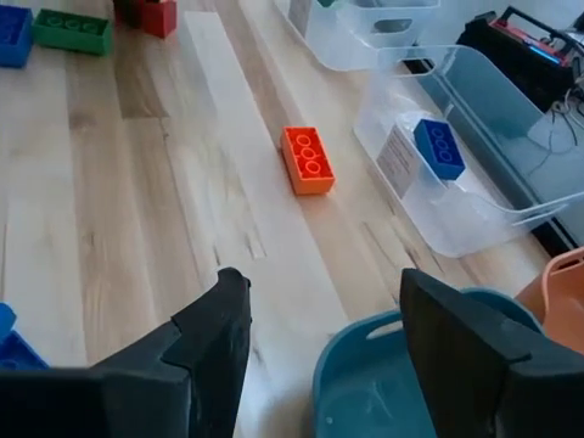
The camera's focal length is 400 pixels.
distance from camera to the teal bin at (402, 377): 27.1 cm
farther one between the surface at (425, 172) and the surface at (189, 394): the surface at (425, 172)
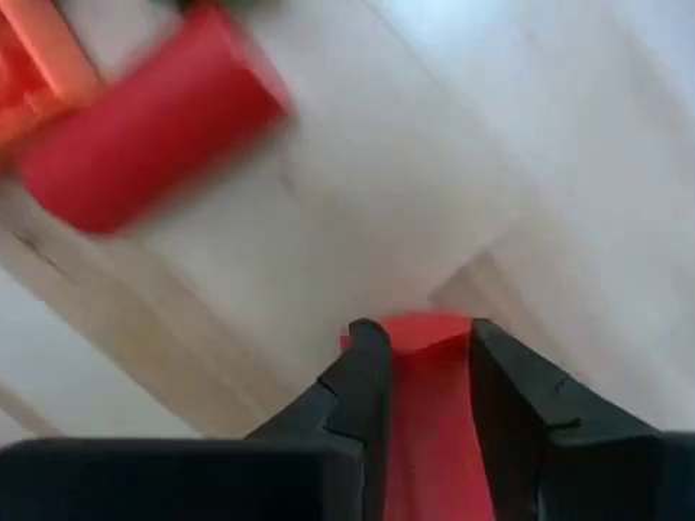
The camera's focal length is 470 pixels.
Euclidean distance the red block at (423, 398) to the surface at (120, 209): 8.8 cm
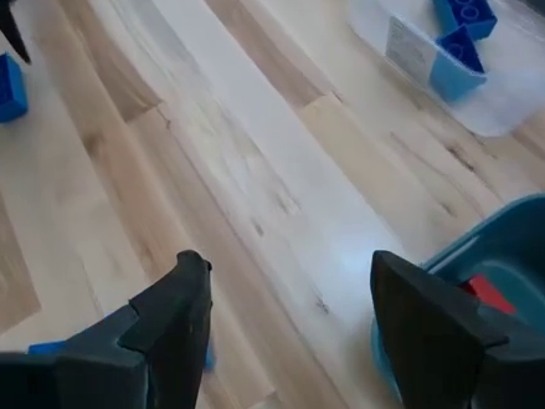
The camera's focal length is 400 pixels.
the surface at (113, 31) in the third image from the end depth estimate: 42.7 cm
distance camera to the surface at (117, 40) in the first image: 41.9 cm
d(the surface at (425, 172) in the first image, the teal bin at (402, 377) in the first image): 16.2 cm
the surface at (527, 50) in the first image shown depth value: 180.3 cm
